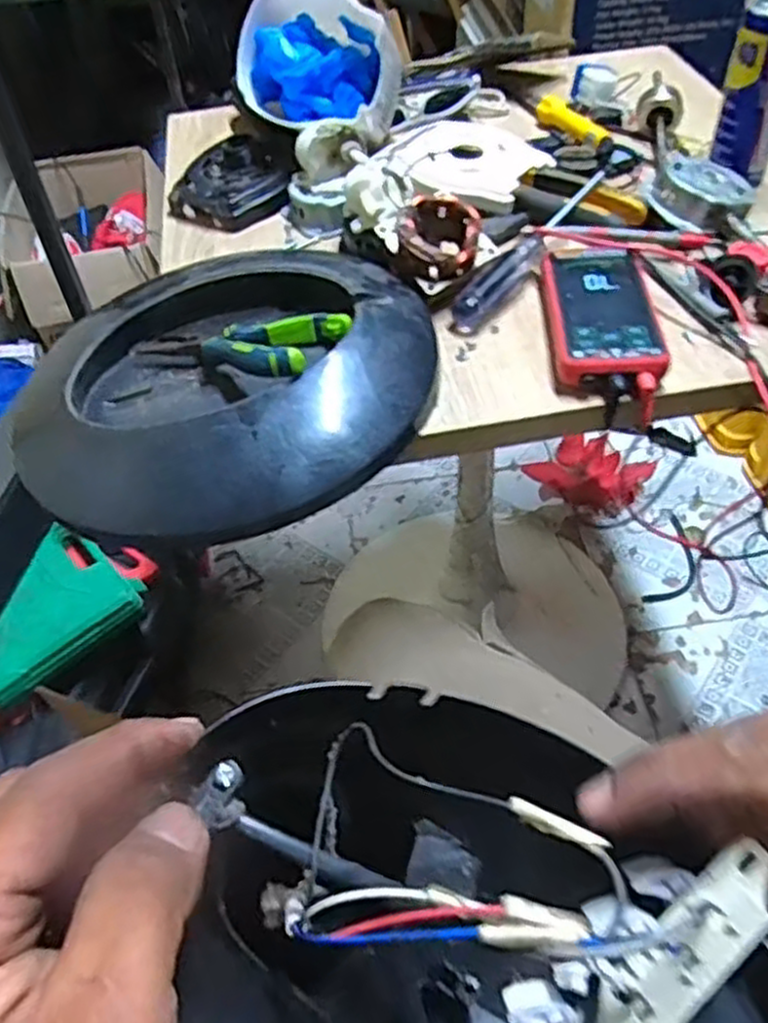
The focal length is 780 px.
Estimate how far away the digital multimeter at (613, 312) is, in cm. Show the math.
Endpoints: (580, 255), (580, 388)
True span: about 9.8 cm
Span in pixels = 388 - 255 = 133 px
Distance = focal length * true span / span in pixels = 780 * 9.8 / 133 = 57.5 cm
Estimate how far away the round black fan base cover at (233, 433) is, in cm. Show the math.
Endpoints: (16, 471), (433, 329)
True span: about 31.4 cm
Span in pixels = sqrt((433 - 16)^2 + (471 - 329)^2) = 441 px
Distance = focal length * true span / span in pixels = 780 * 31.4 / 441 = 55.5 cm
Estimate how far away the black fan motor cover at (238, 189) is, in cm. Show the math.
Endpoints: (167, 196), (288, 195)
True span: about 11.4 cm
Span in pixels = sqrt((288 - 167)^2 + (196 - 195)^2) = 121 px
Distance = focal length * true span / span in pixels = 780 * 11.4 / 121 = 73.5 cm
